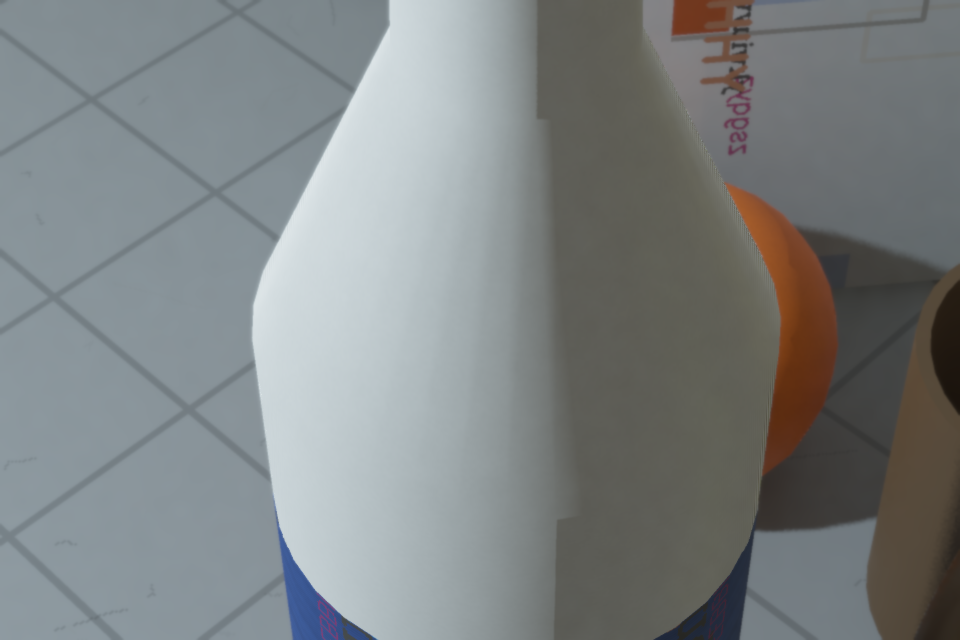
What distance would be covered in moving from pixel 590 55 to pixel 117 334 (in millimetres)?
323

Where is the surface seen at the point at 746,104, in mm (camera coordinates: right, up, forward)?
(65, 52, 508)

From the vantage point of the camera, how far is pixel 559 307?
0.869ft

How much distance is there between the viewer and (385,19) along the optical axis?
64.0 centimetres

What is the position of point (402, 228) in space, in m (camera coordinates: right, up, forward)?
(-0.010, 0.012, 0.265)

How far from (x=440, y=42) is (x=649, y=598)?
0.301ft

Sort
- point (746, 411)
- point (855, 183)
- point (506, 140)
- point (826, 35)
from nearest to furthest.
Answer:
1. point (506, 140)
2. point (746, 411)
3. point (826, 35)
4. point (855, 183)

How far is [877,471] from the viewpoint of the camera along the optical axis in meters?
0.519

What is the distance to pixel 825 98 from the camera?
1.672ft

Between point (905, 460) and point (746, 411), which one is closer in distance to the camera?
point (746, 411)

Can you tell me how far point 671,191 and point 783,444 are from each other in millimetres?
222

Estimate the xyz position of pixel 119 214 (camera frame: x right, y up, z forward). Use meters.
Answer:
(-0.100, 0.029, 0.584)

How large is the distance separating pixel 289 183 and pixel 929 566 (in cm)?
22.5

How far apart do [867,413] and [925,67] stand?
0.089m

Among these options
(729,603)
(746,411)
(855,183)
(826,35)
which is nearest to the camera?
(746,411)

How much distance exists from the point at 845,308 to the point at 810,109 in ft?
0.222

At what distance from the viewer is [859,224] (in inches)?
21.38

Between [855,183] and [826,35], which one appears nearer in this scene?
[826,35]

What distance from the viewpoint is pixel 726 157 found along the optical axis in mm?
520

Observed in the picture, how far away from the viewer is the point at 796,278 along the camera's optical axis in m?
0.475

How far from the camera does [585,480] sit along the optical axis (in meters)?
0.275

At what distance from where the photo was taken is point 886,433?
0.527 meters

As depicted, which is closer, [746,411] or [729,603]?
[746,411]
